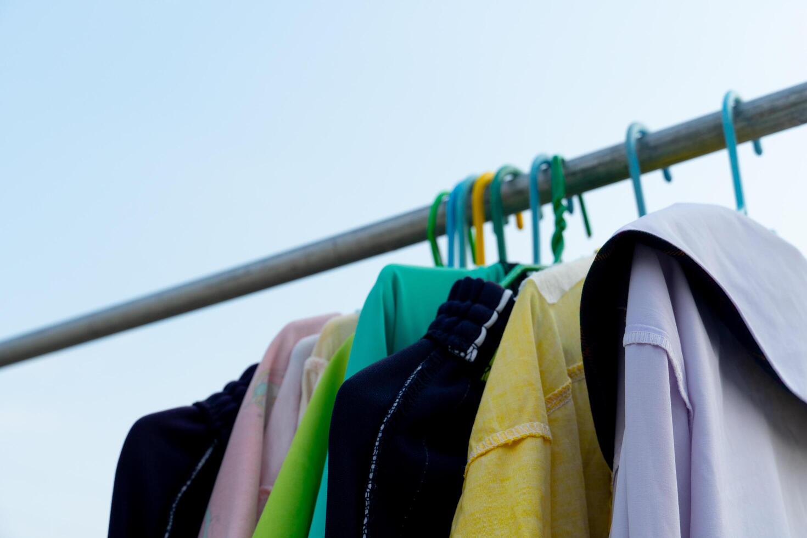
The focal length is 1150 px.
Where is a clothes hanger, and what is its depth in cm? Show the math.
Position in the image: (501, 223)
Edge pixels: (498, 169), (513, 282)
Span in the image = √((513 − 498)² + (282 − 169)²) = 114 px
True span ≈ 10.2 cm
Distance from the camera = focal length × true span / span in the image = 1150 × 10.2 / 114 = 102.9 cm
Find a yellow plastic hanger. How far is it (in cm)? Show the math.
Position in the image: (481, 214)
Edge pixels: (483, 264), (485, 172)
Span in the image = √((485 − 483)² + (264 − 172)²) = 92 px
True span ≈ 8.4 cm
Distance from the camera = focal length × true span / span in the image = 1150 × 8.4 / 92 = 105.0 cm
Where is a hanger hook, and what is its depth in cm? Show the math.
Position in the image: (731, 146)
Edge pixels: (729, 89), (744, 214)
Span in the image = √((744 − 729)² + (214 − 89)²) = 126 px
True span ≈ 10.0 cm
Distance from the camera = focal length × true span / span in the image = 1150 × 10.0 / 126 = 91.3 cm
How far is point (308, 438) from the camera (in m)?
0.849
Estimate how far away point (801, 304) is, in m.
0.782
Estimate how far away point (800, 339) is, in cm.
75.8
